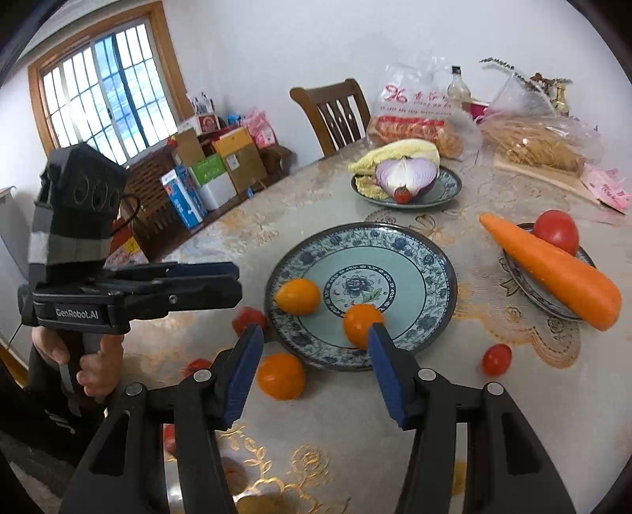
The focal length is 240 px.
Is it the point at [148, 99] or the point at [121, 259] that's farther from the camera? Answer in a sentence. The point at [148, 99] is farther.
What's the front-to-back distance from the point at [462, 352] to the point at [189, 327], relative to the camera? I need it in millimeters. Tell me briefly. 82 mm farther.
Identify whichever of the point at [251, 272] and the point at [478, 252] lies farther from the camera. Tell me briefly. Farther: the point at [251, 272]
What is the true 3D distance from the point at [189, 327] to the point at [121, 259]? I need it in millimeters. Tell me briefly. Somewhere around 1269 mm.
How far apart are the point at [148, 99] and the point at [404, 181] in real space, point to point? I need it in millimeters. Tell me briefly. Roughly 2377 mm in a straight line.
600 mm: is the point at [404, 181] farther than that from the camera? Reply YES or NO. NO
